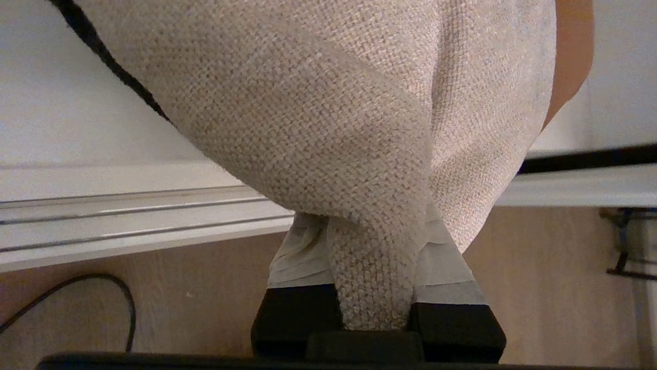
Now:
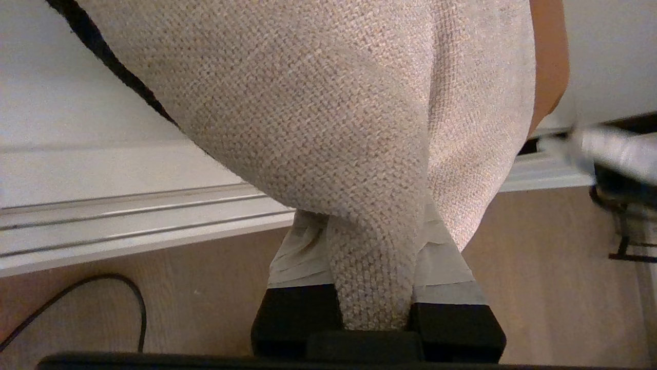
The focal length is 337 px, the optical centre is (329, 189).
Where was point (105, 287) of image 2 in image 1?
[95, 286]
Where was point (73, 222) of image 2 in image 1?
[64, 219]
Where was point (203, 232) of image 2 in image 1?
[198, 234]
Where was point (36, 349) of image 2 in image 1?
[19, 349]
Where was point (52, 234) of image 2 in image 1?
[42, 231]
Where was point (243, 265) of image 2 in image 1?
[237, 269]
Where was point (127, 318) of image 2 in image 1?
[115, 319]
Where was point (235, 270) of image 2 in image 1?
[229, 273]
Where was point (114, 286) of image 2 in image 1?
[104, 286]
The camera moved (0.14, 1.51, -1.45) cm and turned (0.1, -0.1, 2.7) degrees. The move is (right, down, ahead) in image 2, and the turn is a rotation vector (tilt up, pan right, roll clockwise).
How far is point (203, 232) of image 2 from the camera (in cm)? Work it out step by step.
In image 1: (198, 234)
Lens distortion: small
Without the rotation = (198, 234) rotated by (-0.1, 0.1, -2.7) degrees = (201, 241)
Parallax in y = 241 − 232 = 9 px, too small to triangulate
Depth ≈ 64.6 cm
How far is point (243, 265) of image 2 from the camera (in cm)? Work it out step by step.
In image 1: (237, 269)
Lens distortion: small
Without the rotation = (237, 269) rotated by (-0.1, 0.1, -2.7) degrees = (241, 274)
Parallax in y = 274 − 265 = 9 px, too small to triangulate
Depth ≈ 73.6 cm
